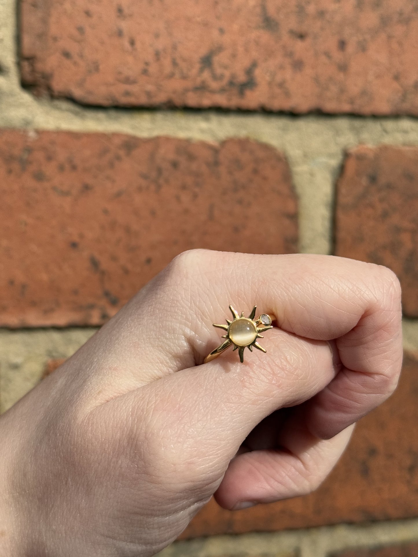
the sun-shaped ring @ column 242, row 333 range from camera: 18.0 centimetres
